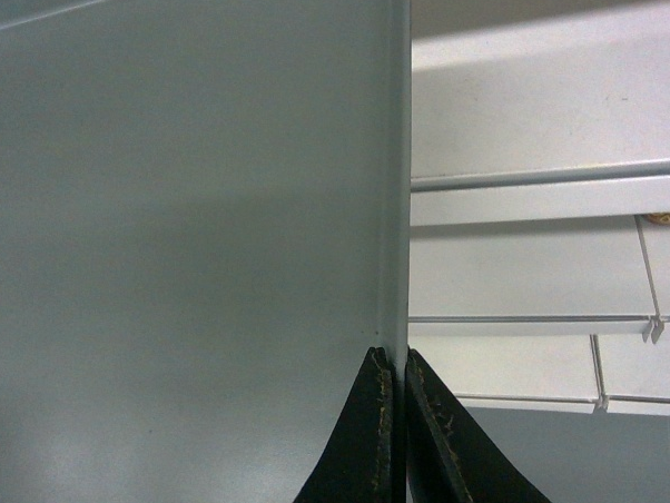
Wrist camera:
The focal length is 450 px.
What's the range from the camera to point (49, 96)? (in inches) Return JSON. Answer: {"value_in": 7.5}
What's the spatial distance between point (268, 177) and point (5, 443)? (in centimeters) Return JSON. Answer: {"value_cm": 11.3}
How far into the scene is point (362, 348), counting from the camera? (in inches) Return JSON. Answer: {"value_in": 4.4}
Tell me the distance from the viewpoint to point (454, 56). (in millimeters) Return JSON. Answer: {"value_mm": 341}
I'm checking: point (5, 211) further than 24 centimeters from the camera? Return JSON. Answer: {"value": false}
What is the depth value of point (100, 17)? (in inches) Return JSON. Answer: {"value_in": 7.7}
